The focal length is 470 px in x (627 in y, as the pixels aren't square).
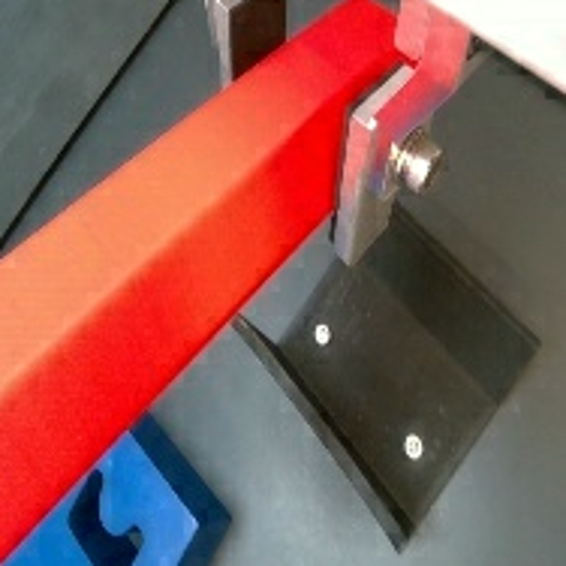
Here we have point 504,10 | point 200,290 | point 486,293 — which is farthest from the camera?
point 486,293

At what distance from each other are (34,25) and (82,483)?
0.29m

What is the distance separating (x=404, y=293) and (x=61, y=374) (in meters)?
0.24

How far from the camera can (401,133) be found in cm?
12.0

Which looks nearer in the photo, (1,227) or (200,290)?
(200,290)

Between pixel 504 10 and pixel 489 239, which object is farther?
pixel 489 239

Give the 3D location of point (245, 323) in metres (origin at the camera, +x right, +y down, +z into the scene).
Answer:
(-0.021, 0.017, 0.262)

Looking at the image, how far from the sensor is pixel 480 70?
327 mm

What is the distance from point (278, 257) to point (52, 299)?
2.31 inches

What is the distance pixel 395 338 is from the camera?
29.8 centimetres

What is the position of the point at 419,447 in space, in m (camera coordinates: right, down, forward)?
(0.079, 0.071, 0.275)

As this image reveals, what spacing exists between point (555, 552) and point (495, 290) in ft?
0.37

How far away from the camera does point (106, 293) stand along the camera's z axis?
0.10 meters

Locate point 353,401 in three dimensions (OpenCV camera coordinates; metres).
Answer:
(0.044, 0.056, 0.296)

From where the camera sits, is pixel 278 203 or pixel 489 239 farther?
pixel 489 239

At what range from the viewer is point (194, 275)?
11.0 centimetres

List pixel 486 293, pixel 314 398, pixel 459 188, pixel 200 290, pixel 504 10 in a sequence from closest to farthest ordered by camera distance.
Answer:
pixel 504 10
pixel 200 290
pixel 486 293
pixel 314 398
pixel 459 188

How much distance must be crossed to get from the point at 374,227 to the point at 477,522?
0.19m

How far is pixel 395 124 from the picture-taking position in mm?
119

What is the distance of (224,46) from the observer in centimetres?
14.2

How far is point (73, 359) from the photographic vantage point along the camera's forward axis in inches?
3.66

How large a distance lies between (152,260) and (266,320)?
0.771 ft

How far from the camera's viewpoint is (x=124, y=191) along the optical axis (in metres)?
0.11
